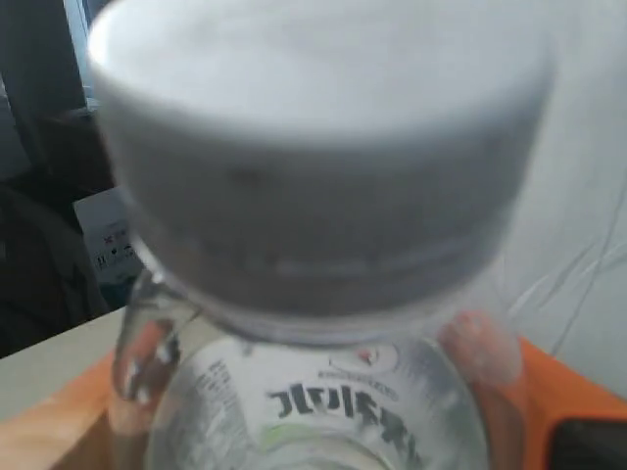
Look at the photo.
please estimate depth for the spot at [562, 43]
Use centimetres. approx. 52.4 cm
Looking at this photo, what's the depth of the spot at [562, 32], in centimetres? approx. 52.1 cm
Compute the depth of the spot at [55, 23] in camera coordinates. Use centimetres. approx. 184.9 cm
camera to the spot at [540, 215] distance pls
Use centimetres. approx. 59.9 cm
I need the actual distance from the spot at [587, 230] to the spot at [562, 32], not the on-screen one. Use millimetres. approx. 223 mm
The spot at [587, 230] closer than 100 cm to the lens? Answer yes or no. yes
